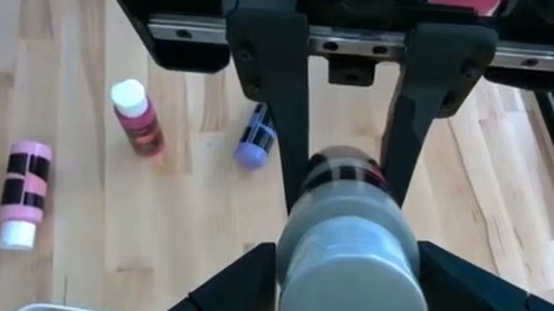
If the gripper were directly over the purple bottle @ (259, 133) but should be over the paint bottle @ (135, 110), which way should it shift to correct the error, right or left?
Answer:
left
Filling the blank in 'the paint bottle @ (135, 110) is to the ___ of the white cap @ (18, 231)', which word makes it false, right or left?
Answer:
left
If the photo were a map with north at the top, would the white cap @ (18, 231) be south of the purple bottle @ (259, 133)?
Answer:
yes
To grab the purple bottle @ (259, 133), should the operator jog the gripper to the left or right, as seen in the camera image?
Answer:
left
